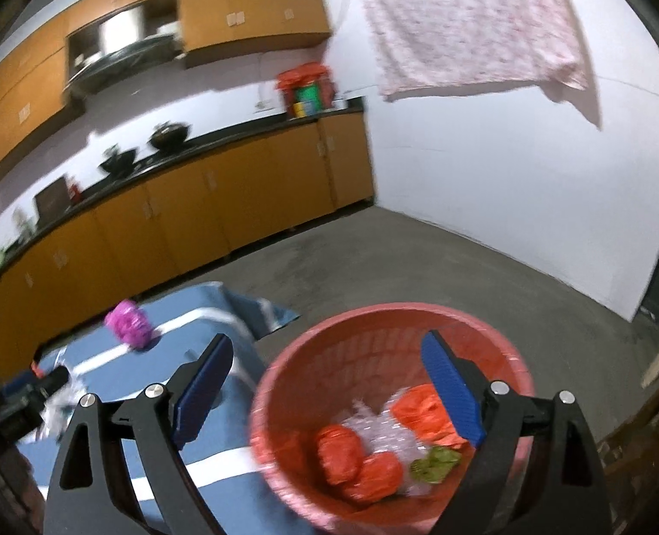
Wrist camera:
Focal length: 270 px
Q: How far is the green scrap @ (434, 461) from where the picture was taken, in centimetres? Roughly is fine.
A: ~23 cm
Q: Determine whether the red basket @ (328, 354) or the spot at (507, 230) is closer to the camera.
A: the red basket @ (328, 354)
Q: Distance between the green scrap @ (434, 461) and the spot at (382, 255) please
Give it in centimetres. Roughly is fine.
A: ~123 cm
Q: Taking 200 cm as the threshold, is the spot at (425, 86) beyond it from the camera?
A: no
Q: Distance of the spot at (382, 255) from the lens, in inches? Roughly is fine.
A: ~56 in
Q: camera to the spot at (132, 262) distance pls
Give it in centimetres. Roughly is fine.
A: ~133 cm
